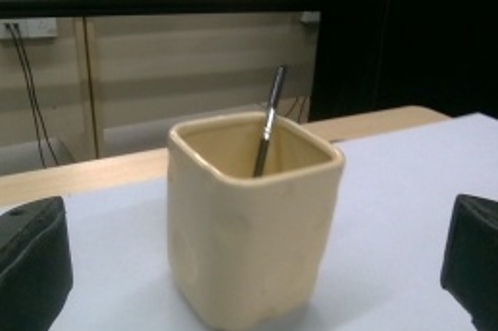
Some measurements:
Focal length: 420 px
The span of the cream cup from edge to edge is 0.095 m.
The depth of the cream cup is 0.205 m.
